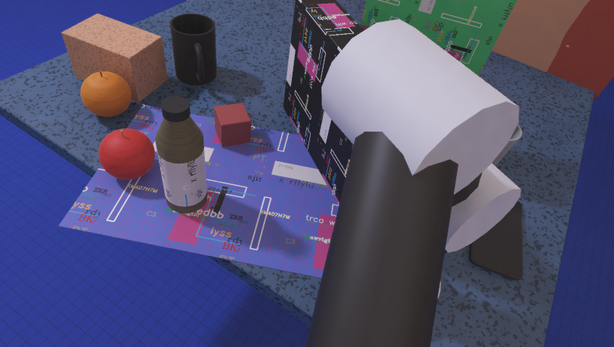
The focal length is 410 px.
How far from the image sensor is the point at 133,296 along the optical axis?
1.123 m

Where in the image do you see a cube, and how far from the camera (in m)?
(232, 124), 0.618 m

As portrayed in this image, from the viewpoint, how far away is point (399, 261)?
20.0cm

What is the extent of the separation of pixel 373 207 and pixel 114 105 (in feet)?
1.776

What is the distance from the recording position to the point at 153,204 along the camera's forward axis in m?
0.553

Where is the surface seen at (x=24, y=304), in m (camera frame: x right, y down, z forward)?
(-0.737, 0.342, 1.069)

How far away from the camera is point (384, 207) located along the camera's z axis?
0.687ft

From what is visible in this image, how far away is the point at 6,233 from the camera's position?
119.8cm

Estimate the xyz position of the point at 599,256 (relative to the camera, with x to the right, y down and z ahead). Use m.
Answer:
(1.026, 0.291, 1.441)

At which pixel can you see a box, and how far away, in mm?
[117, 53], 632 mm

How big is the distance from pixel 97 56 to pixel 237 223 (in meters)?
0.366

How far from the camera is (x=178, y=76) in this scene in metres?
0.744

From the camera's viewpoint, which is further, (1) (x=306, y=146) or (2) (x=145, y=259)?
(2) (x=145, y=259)

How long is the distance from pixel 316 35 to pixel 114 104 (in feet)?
1.064

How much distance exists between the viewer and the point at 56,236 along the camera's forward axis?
121.4 cm

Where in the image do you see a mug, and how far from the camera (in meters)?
(194, 48), 0.691 meters

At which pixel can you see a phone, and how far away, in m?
(501,246), 0.575 m

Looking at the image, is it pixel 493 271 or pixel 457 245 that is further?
pixel 493 271

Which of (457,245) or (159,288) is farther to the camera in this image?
(159,288)

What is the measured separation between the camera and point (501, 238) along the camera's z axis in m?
0.585

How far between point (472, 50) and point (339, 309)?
47.0 cm
